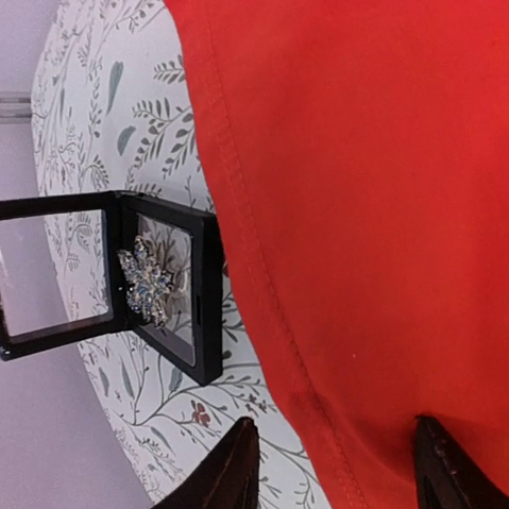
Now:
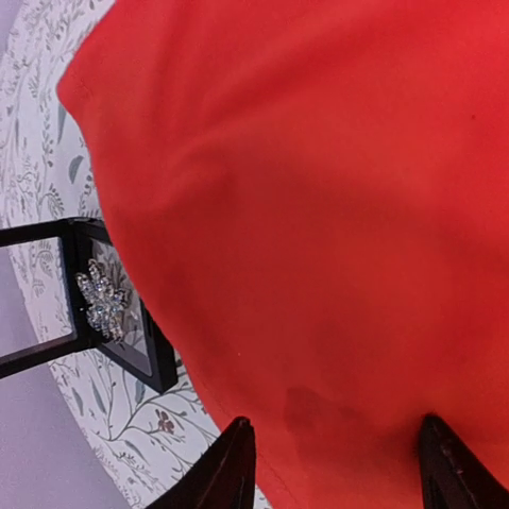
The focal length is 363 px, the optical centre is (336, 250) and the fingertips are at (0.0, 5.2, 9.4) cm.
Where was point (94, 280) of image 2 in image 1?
[140, 258]
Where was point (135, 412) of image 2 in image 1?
[167, 400]
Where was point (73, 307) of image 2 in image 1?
[112, 286]
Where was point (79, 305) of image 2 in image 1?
[118, 284]
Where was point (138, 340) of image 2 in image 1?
[181, 326]
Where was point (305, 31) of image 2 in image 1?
out of view
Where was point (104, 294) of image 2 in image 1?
[149, 275]
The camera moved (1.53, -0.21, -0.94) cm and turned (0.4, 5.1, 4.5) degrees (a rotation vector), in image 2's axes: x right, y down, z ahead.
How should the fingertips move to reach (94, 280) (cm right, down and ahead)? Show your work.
In image 1: (140, 258)
Lens distortion: too large to triangulate
Depth: about 13.8 cm
Right of the camera: about -10.9 cm
Down from the camera: about 1.4 cm
Offset = (right, down, depth) - fingertips = (-10.9, 1.4, 13.8) - (0.0, 5.2, 9.4) = (-10.9, -3.8, 4.4) cm
Would the fingertips close on that exact spot? no
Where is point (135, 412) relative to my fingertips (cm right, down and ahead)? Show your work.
In image 1: (167, 400)
Lens distortion: too large to triangulate
Depth: about 17.6 cm
Right of the camera: about -11.8 cm
Down from the camera: about 9.6 cm
Offset = (right, down, depth) - fingertips = (-11.8, 9.6, 17.6) - (0.0, 5.2, 9.4) = (-11.8, 4.4, 8.2) cm
Would the fingertips close on that exact spot? no
